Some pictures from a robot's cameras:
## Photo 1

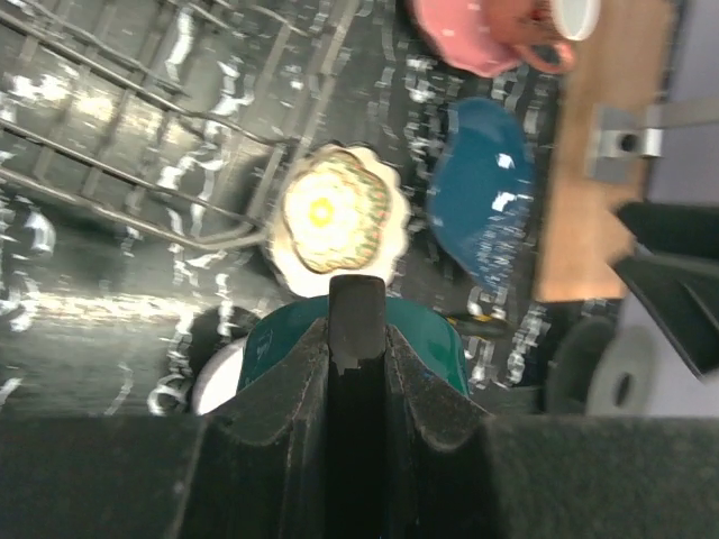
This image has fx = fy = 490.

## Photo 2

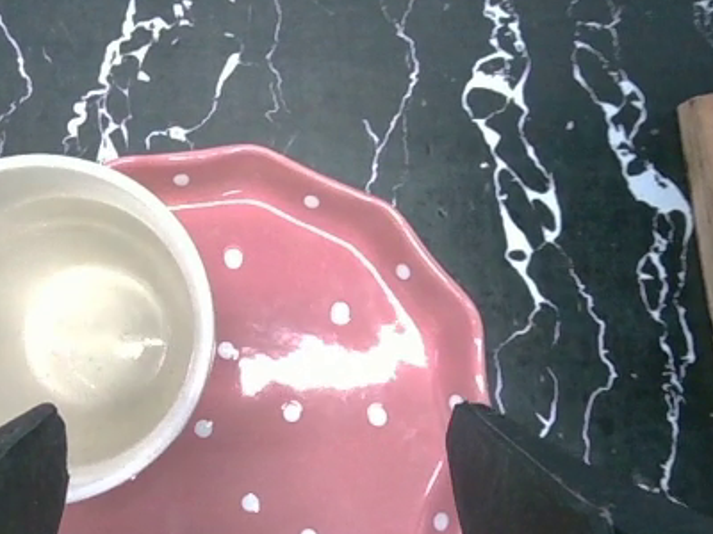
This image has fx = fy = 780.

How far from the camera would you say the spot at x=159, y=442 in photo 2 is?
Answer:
16.9 cm
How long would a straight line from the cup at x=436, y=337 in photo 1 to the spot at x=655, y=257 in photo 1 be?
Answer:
16.7 cm
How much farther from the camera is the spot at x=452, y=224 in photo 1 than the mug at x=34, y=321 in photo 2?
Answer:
24.7 cm
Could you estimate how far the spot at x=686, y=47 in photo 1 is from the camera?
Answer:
77.6 cm
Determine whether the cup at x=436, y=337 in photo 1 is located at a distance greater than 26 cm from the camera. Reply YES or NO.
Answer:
NO
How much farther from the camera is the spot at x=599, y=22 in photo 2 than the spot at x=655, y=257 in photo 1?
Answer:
7.1 cm
